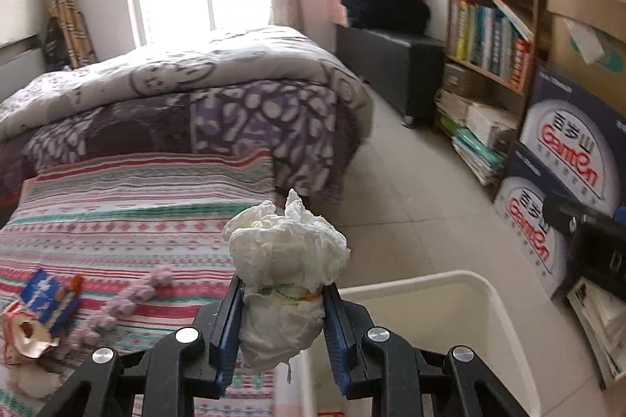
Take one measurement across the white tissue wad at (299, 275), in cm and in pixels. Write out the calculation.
True size: about 3.6 cm
Endpoints: (244, 285), (341, 269)
Apparent size = sqrt((341 - 244)^2 + (285 - 269)^2) = 98 px
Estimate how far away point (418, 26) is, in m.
1.32
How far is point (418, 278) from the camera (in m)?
0.28
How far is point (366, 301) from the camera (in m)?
0.28
